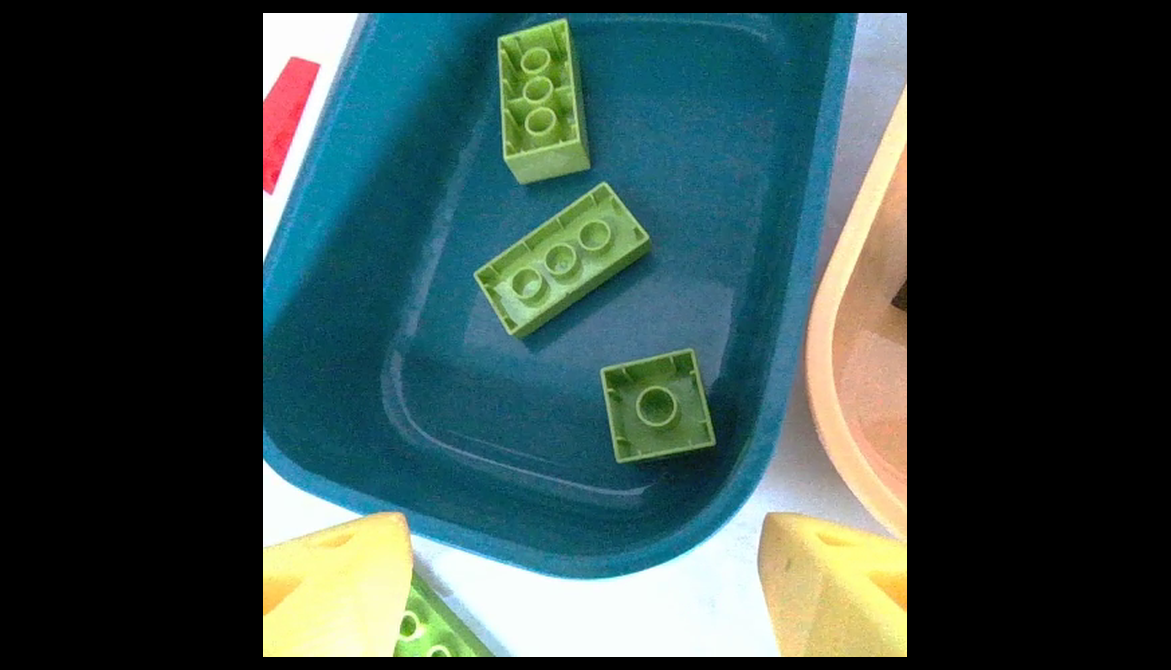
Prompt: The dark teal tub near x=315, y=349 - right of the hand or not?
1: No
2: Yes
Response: 1

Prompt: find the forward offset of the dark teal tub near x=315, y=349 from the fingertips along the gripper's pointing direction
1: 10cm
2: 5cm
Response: 1

